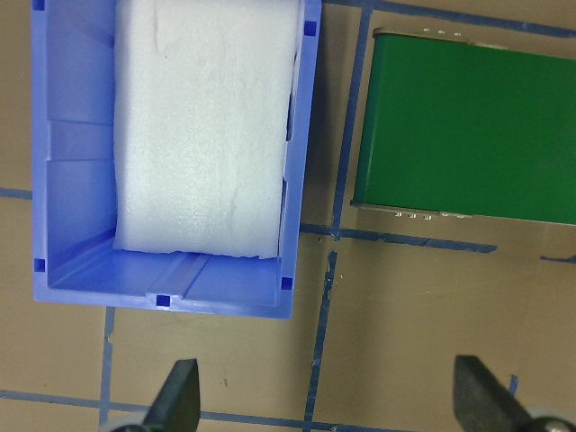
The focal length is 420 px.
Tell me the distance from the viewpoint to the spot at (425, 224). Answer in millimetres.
I'd estimate 462 millimetres.
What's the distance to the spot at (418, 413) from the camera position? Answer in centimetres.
Depth: 50 centimetres.
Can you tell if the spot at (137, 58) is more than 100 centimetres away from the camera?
no
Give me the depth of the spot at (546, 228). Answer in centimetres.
47 centimetres.
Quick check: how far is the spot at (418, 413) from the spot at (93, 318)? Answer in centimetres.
Close to 40 centimetres.
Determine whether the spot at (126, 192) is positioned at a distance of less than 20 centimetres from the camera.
no
